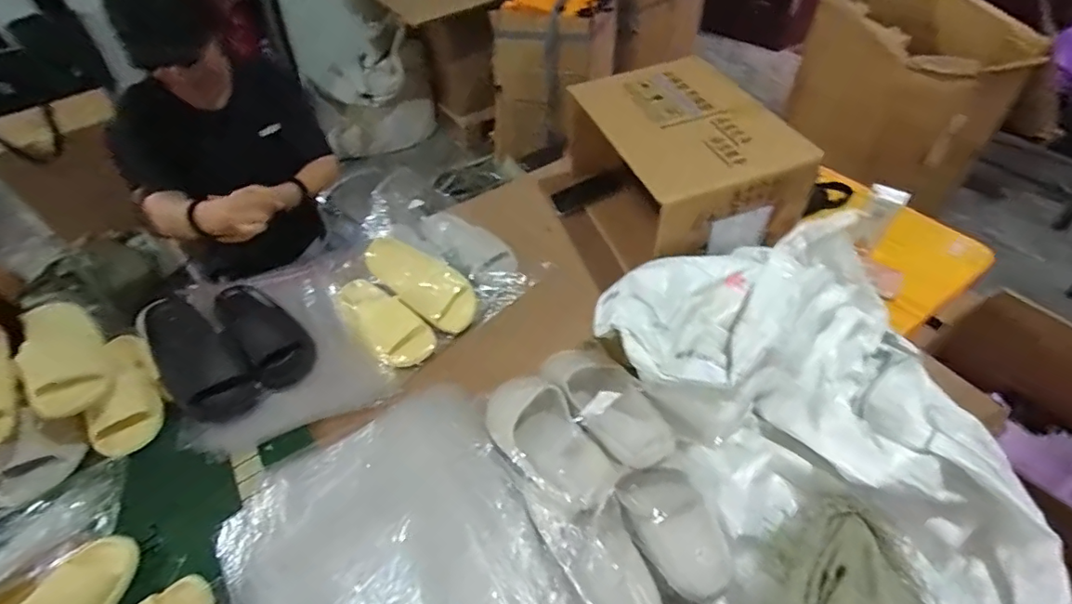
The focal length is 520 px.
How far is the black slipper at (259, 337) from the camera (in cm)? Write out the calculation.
Opposite edges: (229, 286), (300, 381)
Physical size across the line of sight ≈ 21.6 cm
Apparent size = √((300 - 229)² + (381 - 286)²) = 119 px
Depth = focal length · physical size / apparent size = 520 · 21.6 / 119 = 94.4 cm
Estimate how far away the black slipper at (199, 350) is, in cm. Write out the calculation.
Opposite edges: (158, 299), (232, 419)
Physical size across the line of sight ≈ 25.6 cm
Apparent size = √((232 - 158)² + (419 - 299)²) = 141 px
Depth = focal length · physical size / apparent size = 520 · 25.6 / 141 = 94.4 cm
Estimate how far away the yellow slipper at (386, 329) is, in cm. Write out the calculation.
Opposite edges: (343, 285), (424, 361)
Physical size across the line of sight ≈ 20.4 cm
Apparent size = √((424 - 343)² + (361 - 285)²) = 111 px
Depth = focal length · physical size / apparent size = 520 · 20.4 / 111 = 95.6 cm
